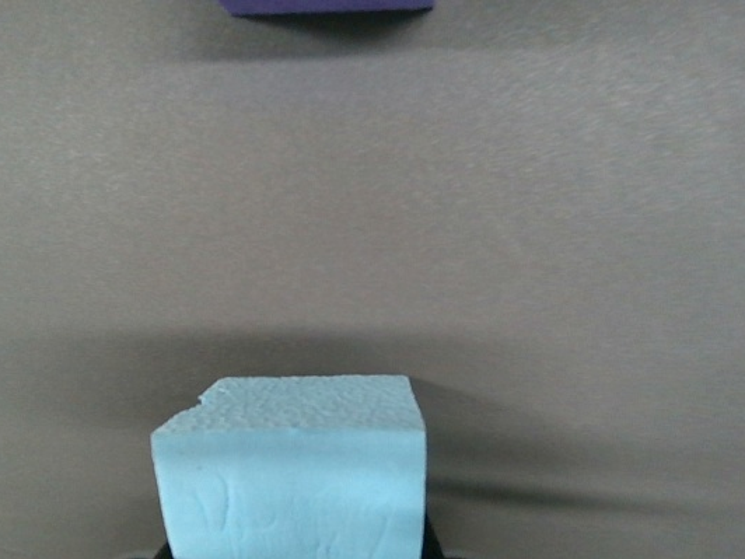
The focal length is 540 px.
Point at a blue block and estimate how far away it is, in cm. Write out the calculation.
Position in the image: (291, 477)
Endpoints: (165, 523), (422, 523)
Size in pixels = 422 − 165 = 257 px
Physical size ≈ 5.5 cm
Depth = focal length × physical size / size in pixels = 540 × 5.5 / 257 = 11.6 cm
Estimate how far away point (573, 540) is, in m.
0.168
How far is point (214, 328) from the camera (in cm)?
17.8
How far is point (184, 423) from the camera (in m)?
0.118
